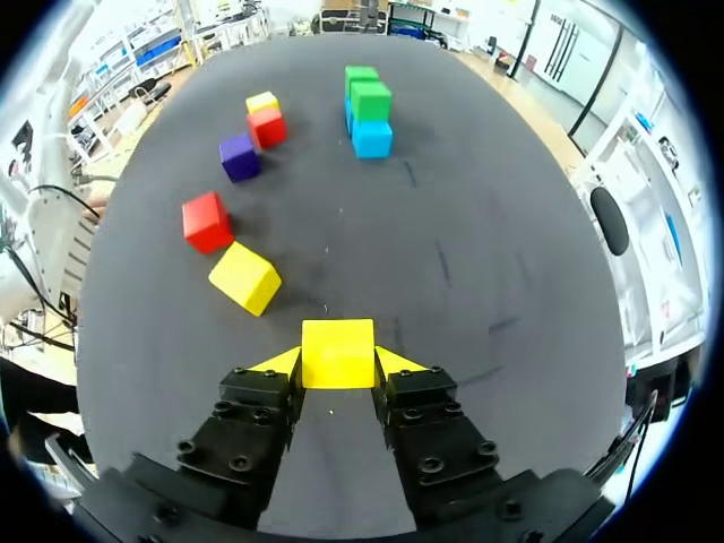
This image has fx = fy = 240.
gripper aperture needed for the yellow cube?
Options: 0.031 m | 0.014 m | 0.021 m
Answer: 0.031 m
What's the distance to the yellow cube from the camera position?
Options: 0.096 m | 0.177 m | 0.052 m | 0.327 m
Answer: 0.096 m
